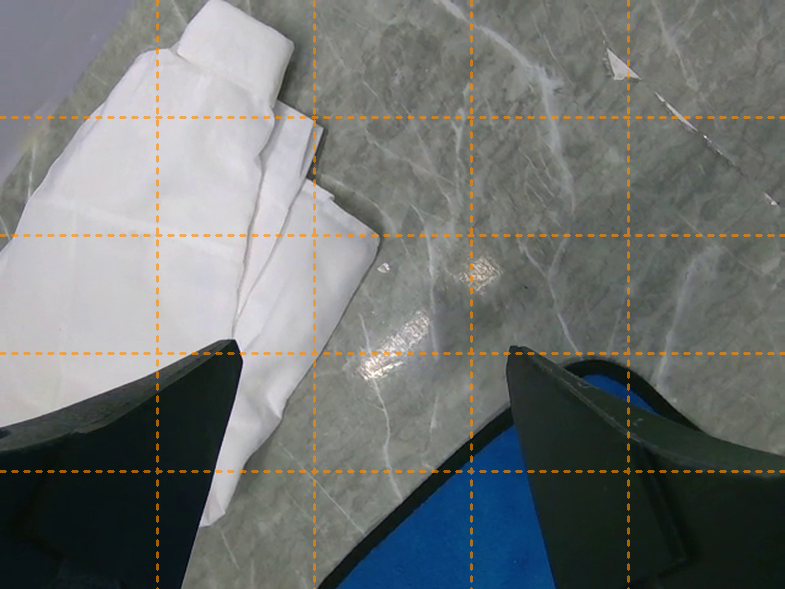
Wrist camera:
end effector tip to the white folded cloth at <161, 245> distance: 233 mm.
